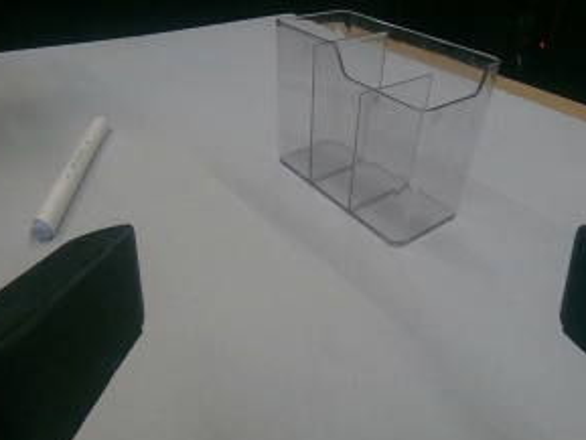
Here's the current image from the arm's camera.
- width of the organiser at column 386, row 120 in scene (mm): 130
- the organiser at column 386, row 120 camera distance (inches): 8.8
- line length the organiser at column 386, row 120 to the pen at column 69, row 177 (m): 0.207
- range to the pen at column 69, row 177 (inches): 11.4
